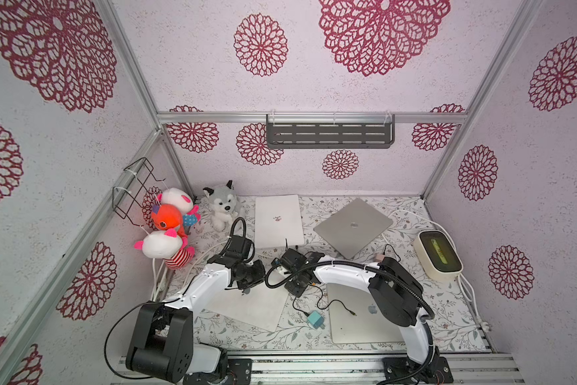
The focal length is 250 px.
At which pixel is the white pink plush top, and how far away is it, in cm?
(177, 197), 95.2 cm
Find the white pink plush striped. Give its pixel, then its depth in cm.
(169, 245), 82.1 cm
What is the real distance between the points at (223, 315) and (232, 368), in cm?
17.1
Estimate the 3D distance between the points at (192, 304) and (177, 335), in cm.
6.3
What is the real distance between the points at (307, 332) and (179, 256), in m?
0.527
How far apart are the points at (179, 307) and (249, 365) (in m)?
0.427
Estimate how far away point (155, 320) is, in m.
0.458
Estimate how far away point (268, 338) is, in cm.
82.8
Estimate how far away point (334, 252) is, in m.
1.034
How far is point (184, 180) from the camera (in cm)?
116.1
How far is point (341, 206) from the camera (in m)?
1.204
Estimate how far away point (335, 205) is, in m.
1.204
